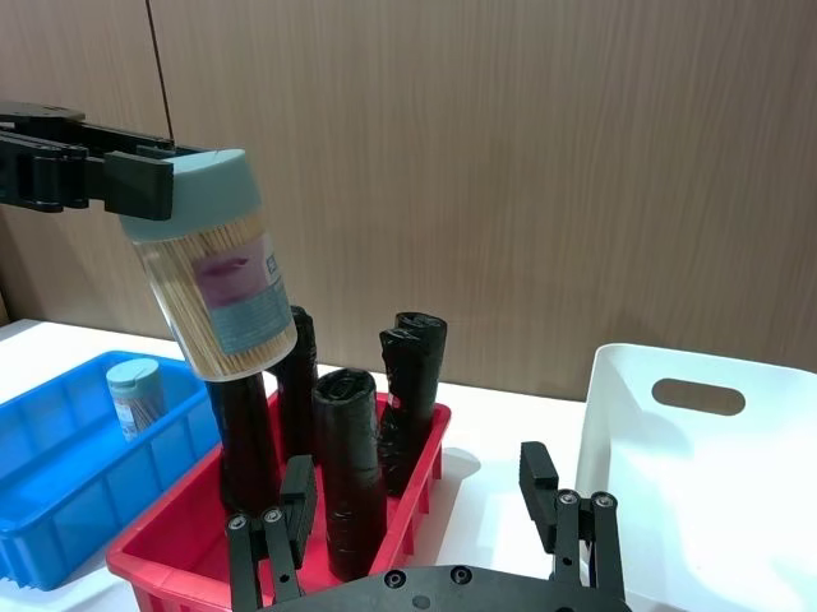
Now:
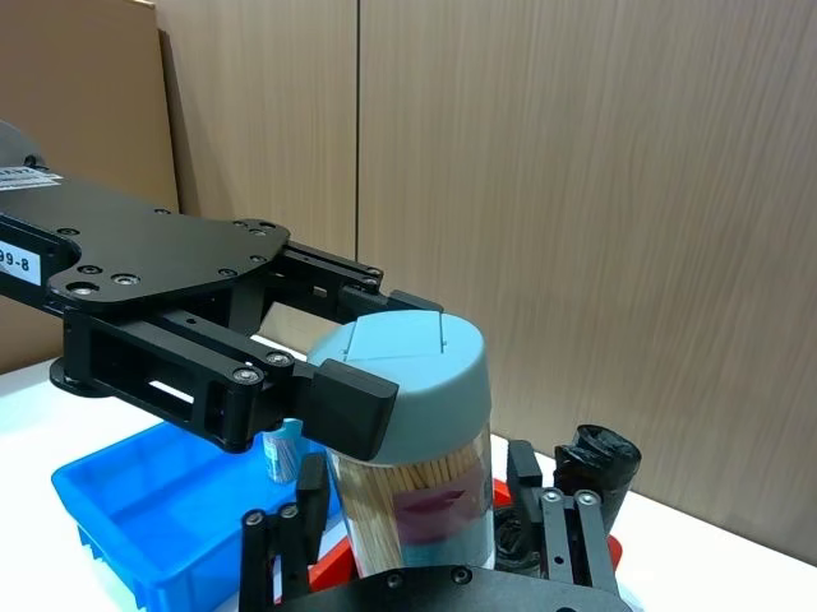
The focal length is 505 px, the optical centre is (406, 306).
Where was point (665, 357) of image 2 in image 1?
[471, 263]
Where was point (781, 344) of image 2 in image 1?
[549, 234]
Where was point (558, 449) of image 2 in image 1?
[382, 334]
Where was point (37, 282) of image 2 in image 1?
out of view
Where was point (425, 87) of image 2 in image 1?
[227, 47]
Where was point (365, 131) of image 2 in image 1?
[175, 96]
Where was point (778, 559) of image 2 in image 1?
[574, 405]
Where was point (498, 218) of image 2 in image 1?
[315, 164]
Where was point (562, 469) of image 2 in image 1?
[388, 351]
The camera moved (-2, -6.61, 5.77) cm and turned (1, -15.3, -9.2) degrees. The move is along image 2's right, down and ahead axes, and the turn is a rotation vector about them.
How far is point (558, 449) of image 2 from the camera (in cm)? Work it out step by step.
In image 1: (382, 334)
Lens distortion: small
Without the rotation = (382, 334) rotated by (-1, 15.3, 9.2) degrees = (513, 350)
Disparity in y = 350 - 449 = -99 px
Pixels from centre = 350 - 306 = 44 px
Depth = (focal length × move down - pixels from centre × move ahead) / disparity = (505 × (-6.61) - 44 × 5.77) / (-99) = (-3338.05 - 253.88) / (-99) = -3591.93 / (-99) = 36.3 cm
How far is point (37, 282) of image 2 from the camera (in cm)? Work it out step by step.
In image 1: out of view, so can't triangulate
Depth ≈ 14.8 cm
